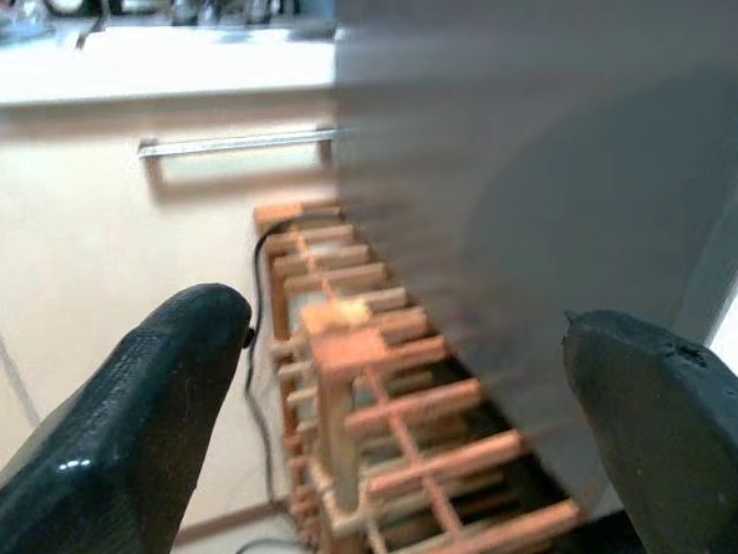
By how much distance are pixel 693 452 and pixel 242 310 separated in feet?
0.257

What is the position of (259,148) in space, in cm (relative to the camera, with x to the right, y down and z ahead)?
(-11.9, -13.7, 53.6)

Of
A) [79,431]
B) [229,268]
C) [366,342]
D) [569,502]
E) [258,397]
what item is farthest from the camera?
[258,397]

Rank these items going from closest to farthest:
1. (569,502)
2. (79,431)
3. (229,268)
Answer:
(79,431)
(569,502)
(229,268)

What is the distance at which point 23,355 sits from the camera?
0.560m

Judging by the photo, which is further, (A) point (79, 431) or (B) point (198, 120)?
(B) point (198, 120)

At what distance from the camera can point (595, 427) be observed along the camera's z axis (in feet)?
0.306

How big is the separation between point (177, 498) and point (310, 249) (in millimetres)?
460

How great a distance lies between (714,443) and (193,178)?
531mm

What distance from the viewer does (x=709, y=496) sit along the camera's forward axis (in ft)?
0.217

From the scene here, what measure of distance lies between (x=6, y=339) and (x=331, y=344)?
1.337ft

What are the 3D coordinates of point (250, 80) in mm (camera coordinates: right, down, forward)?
(-118, -194, 494)

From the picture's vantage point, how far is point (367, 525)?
43.9 centimetres

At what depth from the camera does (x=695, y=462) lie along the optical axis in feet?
0.223

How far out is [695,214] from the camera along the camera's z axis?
16.3 centimetres

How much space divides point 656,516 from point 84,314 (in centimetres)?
60.4

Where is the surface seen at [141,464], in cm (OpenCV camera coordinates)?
(-2.8, 2.3, 6.1)

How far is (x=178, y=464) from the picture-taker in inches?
2.85

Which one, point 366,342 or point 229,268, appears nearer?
point 366,342

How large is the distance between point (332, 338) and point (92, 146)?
12.19 inches

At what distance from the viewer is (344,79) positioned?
1.564ft

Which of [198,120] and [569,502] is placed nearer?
[569,502]

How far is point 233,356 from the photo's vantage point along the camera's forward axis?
99 mm
